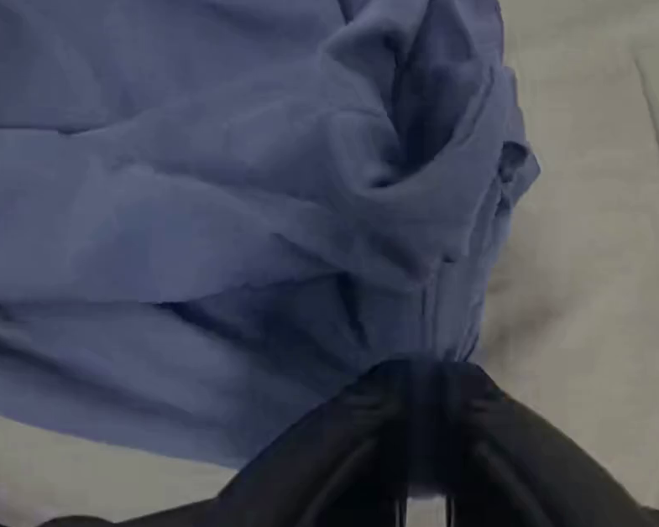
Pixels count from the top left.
In the actual world, pixel (x=139, y=488) is how far from pixel (x=572, y=378), in mm? A rough figure will do.
=> 174
Find the distance between pixel (x=177, y=440) and the camera. (in mm) A rough figure will do.
=> 178
Find the distance between pixel (x=396, y=247) and the camera. (in mm) A rough figure will do.
=> 156
